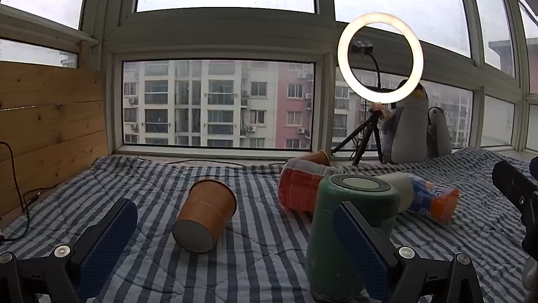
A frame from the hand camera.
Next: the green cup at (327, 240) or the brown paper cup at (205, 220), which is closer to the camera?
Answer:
The green cup
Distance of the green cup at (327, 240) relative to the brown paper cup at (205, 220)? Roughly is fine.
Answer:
~14 cm
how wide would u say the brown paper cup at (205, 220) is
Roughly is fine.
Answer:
~6 cm
